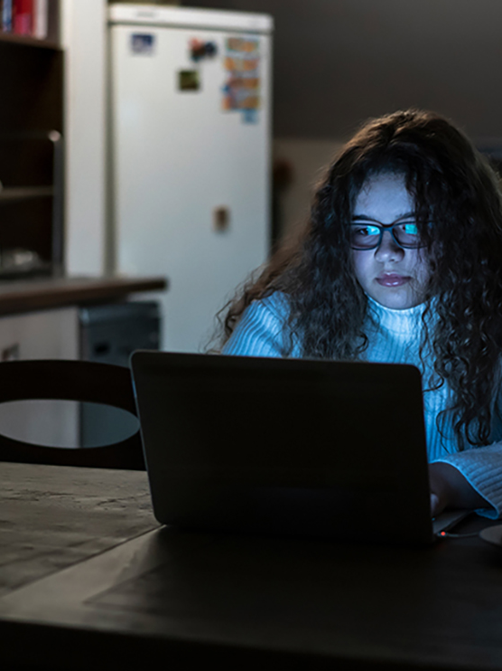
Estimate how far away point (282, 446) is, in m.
1.087
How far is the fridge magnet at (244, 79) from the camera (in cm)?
457.0
